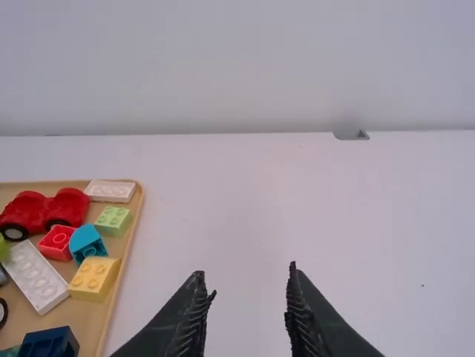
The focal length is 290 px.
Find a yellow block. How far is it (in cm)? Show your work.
Pixel: (93, 278)
Edge pixels: (78, 268), (111, 287)
Span in pixels = √((111 - 78)² + (287 - 268)²) = 38 px
Actual span ≈ 3.8 cm
Distance from the camera = focal length × actual span / span in pixels = 290 × 3.8 / 38 = 29.0 cm
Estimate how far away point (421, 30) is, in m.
0.487
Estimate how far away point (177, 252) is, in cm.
33.8
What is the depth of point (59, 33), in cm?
45.7
